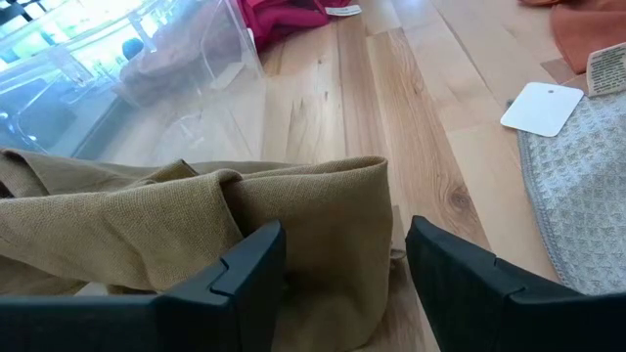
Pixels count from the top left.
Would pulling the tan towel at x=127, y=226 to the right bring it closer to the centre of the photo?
Yes.
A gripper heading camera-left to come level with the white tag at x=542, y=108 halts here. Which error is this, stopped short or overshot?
Overshot.
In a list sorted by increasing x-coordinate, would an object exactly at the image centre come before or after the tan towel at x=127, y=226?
After.
